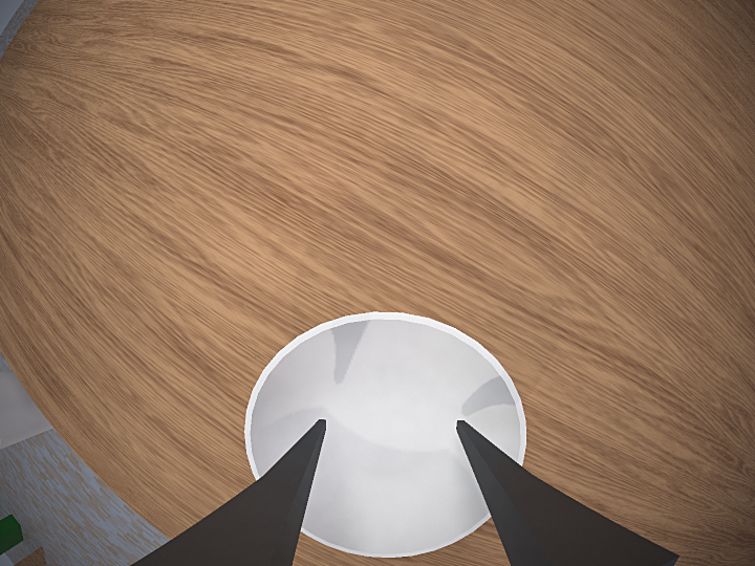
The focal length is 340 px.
the spot at column 294, row 55 offset left or right of the fingertips	0.06m to the left.
planar end effector move to the spot at column 544, row 433	0.09m to the right and 0.02m down.
shift to point the jaws at the spot at column 398, row 111	0.00m to the right and 0.17m up.
tool tip to the spot at column 398, row 111 along axis	0.02m.
gripper translation to the bowl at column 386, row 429	0.00m to the left, 0.01m down and 0.01m forward.
approach-axis distance from the fingertips to the spot at column 294, row 55	0.03m.
